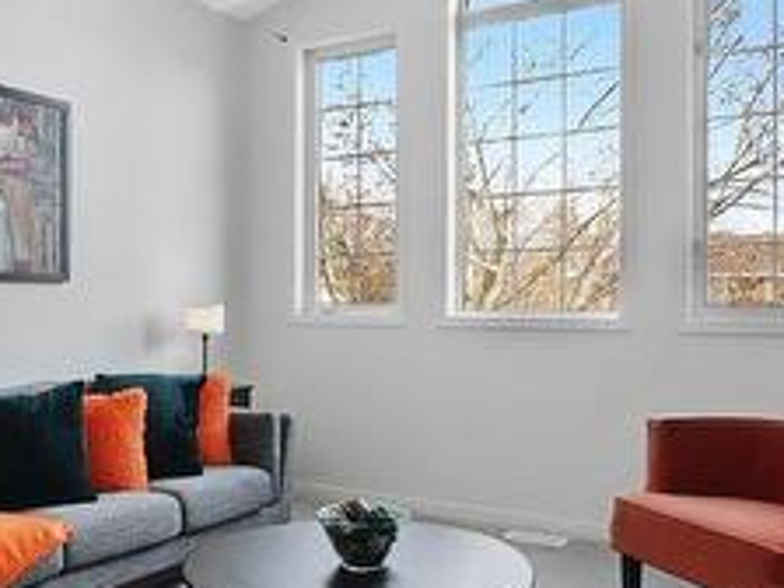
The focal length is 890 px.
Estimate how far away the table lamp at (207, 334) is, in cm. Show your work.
Edges: (201, 305), (209, 373)
True size ≈ 35.3 cm
Apparent size = √((209 - 201)² + (373 - 305)²) = 68 px
Depth = focal length · true size / apparent size = 890 · 35.3 / 68 = 462.0 cm
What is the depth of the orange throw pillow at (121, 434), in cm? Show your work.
Edges: (115, 391), (118, 492)
True size ≈ 39.6 cm
Apparent size = √((118 - 115)² + (492 - 391)²) = 101 px
Depth = focal length · true size / apparent size = 890 · 39.6 / 101 = 349.0 cm
